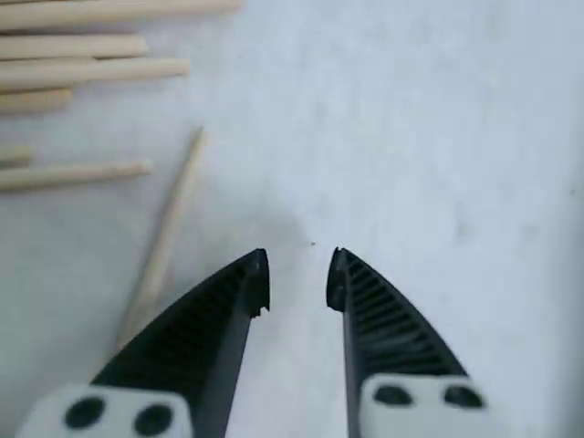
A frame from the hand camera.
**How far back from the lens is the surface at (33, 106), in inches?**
That's 5.0 inches.

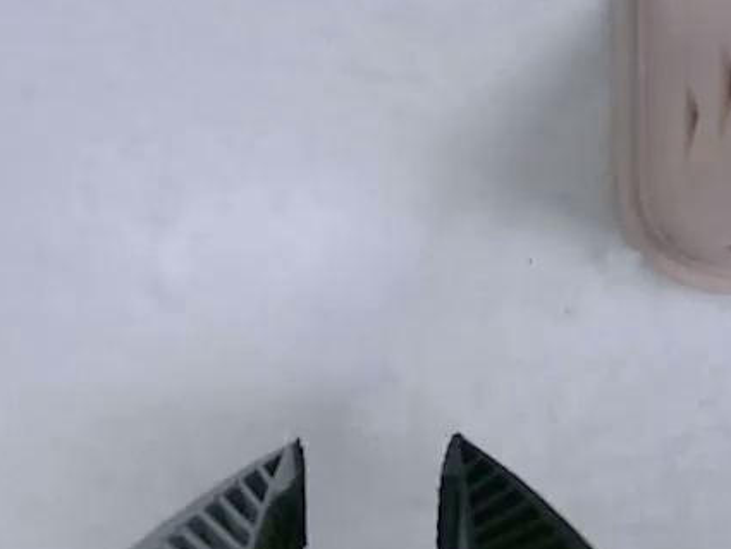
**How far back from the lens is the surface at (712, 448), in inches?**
That's 5.8 inches.

